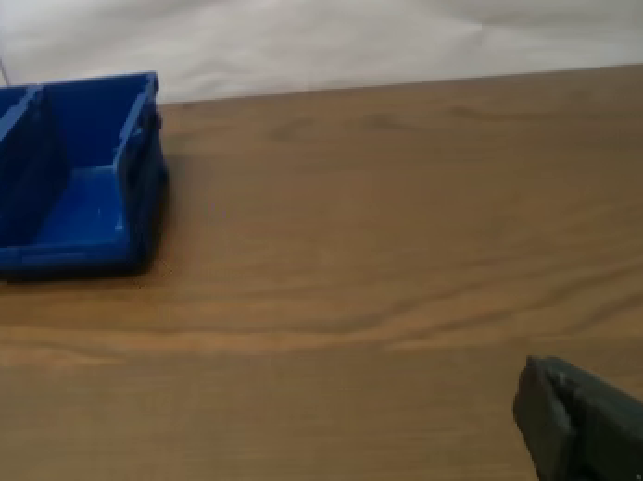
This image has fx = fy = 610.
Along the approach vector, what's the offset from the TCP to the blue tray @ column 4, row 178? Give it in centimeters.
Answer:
27.9
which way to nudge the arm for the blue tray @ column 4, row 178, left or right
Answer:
left
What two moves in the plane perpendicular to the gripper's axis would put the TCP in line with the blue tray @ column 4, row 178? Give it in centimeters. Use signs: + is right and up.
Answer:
-16.4, -12.2
